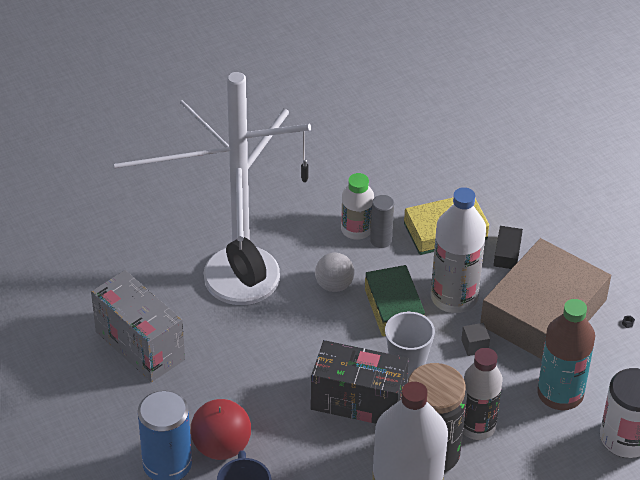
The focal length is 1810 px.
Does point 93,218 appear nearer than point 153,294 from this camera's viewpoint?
No

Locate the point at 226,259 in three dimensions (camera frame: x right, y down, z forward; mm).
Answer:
(-138, 29, 2666)

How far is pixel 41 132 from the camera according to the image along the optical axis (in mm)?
2868

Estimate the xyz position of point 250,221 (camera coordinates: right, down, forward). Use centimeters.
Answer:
(-10.5, -2.8, 274.0)

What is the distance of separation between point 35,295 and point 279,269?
0.358m

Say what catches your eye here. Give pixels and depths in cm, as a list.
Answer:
- sponge (391, 294): 259.2 cm
- block (475, 338): 254.6 cm

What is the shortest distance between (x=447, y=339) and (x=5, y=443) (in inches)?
25.11

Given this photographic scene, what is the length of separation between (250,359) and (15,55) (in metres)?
0.764

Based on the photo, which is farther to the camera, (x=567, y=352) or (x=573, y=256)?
(x=573, y=256)

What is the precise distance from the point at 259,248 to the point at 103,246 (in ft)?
0.769

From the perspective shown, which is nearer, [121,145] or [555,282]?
[555,282]

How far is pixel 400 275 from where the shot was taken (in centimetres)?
261.8

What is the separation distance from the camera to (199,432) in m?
2.392

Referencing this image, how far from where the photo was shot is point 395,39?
303.4cm

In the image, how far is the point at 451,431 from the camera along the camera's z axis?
235.4 cm

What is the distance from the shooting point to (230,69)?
2976 mm

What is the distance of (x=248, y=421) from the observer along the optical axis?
2.412 metres

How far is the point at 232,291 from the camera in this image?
103.28 inches
